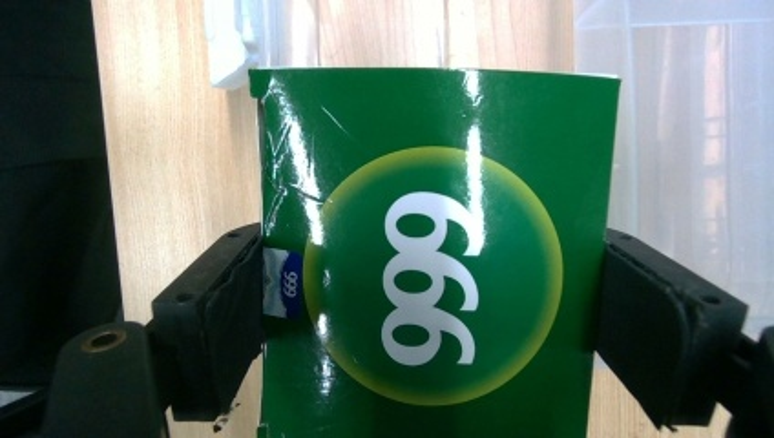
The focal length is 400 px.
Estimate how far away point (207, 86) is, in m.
0.246
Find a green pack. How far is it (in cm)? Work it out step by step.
Position in the image: (437, 168)
Edges: (265, 253), (601, 253)
Span in pixels = 601 - 265 = 336 px
Actual span ~ 7.0 cm
Depth = focal length * actual span / span in pixels = 400 * 7.0 / 336 = 8.3 cm
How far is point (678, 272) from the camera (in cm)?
7.2
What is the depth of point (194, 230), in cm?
24.9
